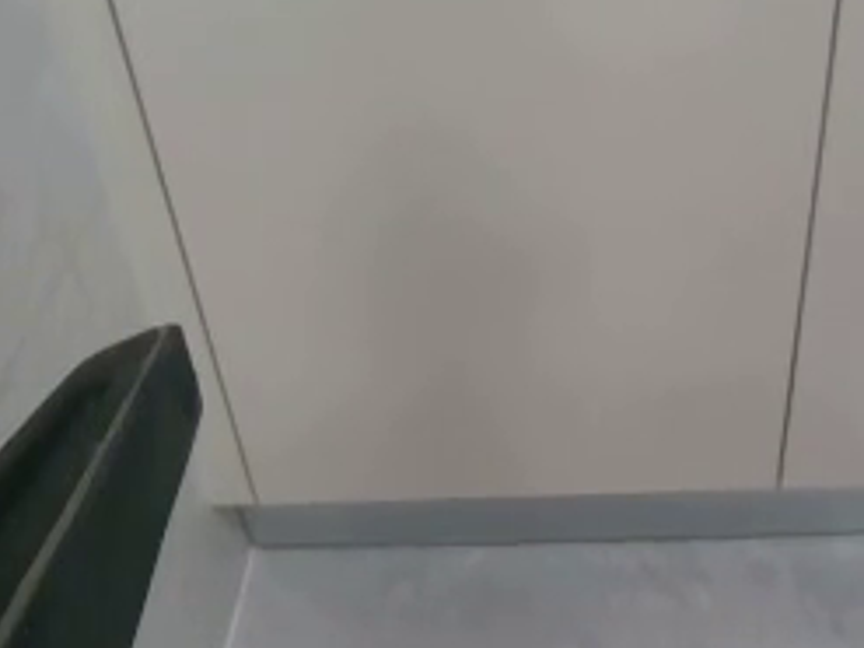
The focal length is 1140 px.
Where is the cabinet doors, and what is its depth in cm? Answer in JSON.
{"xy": [470, 117], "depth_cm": 66.0}
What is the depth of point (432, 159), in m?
0.68
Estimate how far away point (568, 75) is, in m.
0.65
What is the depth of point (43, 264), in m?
0.61
